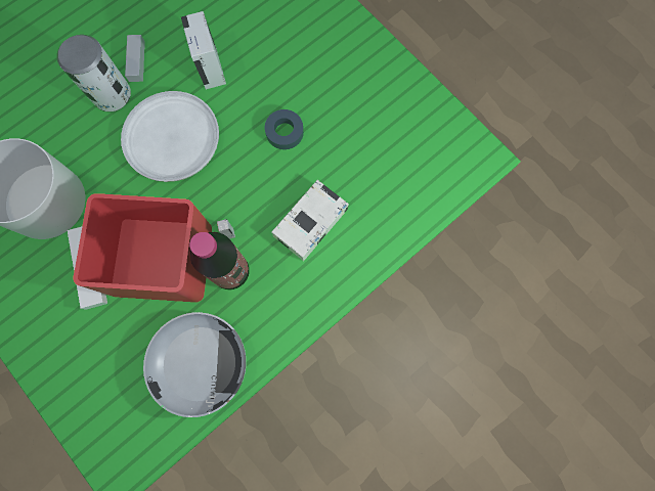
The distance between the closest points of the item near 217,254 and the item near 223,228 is 0.8in.
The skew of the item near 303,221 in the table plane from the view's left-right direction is 51°.
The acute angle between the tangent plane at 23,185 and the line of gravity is 90°.
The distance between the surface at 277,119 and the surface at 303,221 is 7.2in.
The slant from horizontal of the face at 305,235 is 0°.
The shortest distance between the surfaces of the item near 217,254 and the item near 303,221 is 2.2in.
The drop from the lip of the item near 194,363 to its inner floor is 1.1in.
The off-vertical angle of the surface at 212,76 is 0°.
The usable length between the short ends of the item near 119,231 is 5.4in.
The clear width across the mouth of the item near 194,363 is 5.6in.
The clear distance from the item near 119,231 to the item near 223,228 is 0.8in.
